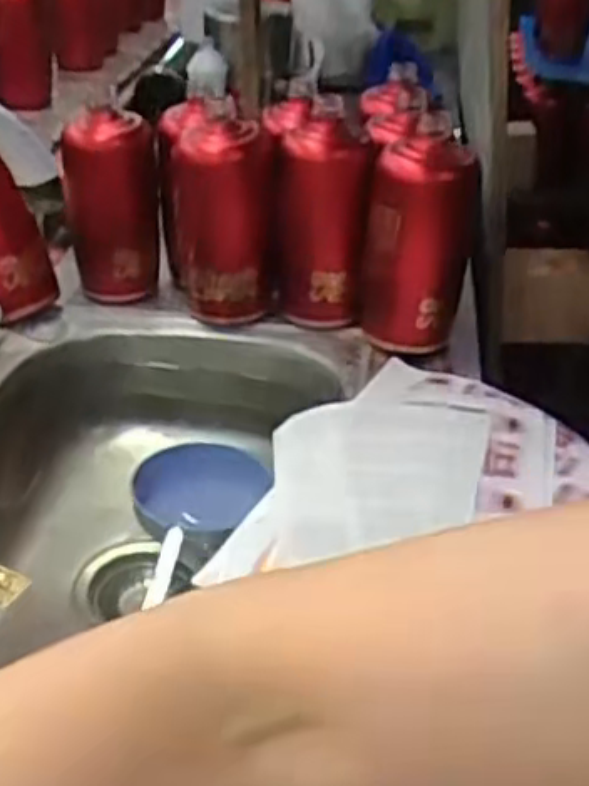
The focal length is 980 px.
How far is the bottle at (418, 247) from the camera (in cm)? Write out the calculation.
Edge pixels: (432, 112), (403, 354)
Real size ≈ 20.0 cm
Apparent size = sqrt((432 - 403)^2 + (354 - 112)^2) = 244 px
Distance from the camera = focal length * real size / apparent size = 980 * 20.0 / 244 = 80.3 cm
